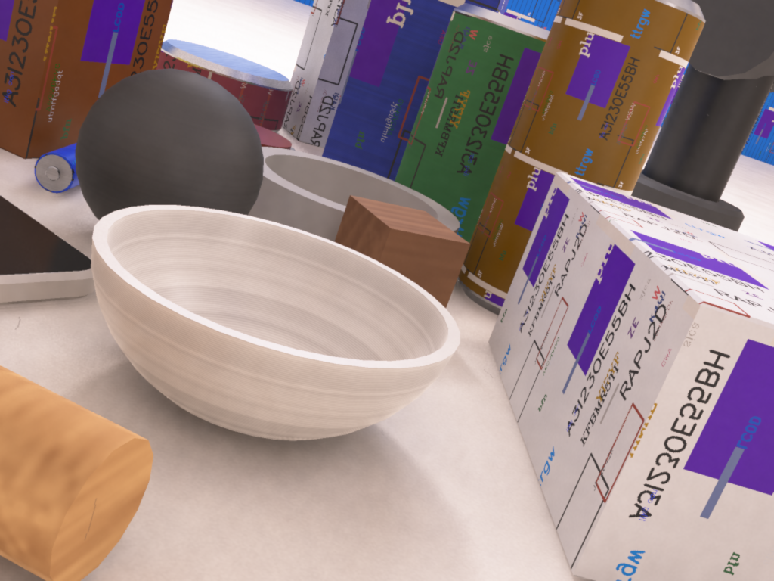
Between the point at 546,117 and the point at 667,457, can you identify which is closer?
the point at 667,457

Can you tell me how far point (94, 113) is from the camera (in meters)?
0.26

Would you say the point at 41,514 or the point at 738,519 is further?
the point at 738,519

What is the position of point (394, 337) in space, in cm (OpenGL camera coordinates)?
(0.2, -1.2, -23.2)

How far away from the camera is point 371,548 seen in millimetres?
174

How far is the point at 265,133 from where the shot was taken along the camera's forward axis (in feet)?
1.44

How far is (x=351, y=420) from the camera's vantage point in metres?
0.18

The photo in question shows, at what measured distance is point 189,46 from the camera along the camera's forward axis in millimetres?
540

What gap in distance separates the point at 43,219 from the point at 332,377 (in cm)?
15.4

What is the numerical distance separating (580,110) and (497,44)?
8.6 cm

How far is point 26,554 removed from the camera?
0.13m

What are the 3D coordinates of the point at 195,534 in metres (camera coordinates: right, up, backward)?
(-0.035, -0.044, -0.160)

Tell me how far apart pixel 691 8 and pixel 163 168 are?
195 mm

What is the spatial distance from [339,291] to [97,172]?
0.267ft

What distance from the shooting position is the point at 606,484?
0.18m

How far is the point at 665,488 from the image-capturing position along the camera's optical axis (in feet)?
0.60

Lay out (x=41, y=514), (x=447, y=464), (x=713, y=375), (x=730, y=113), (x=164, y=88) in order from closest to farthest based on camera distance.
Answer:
(x=41, y=514) < (x=713, y=375) < (x=447, y=464) < (x=164, y=88) < (x=730, y=113)
